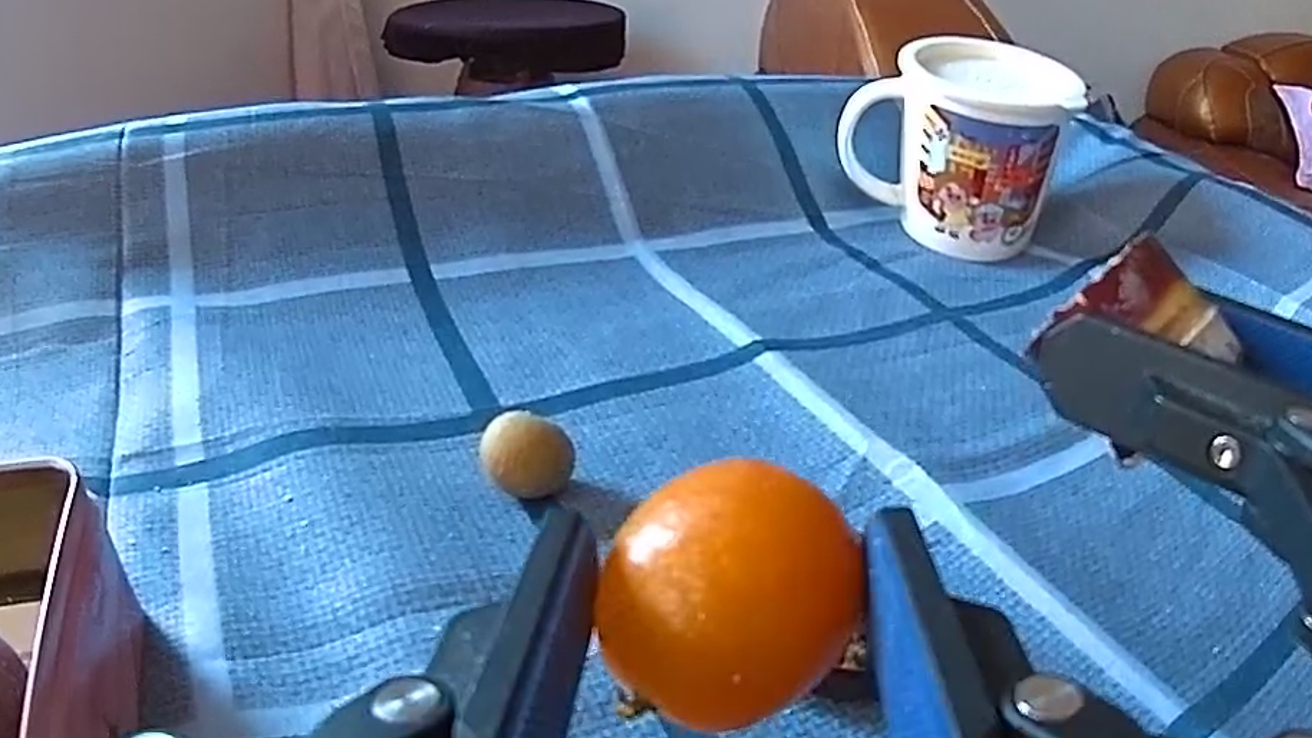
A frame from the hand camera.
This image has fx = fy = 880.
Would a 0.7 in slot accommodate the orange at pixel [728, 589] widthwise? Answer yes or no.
no
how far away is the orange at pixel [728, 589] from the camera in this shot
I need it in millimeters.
Close to 107 mm.
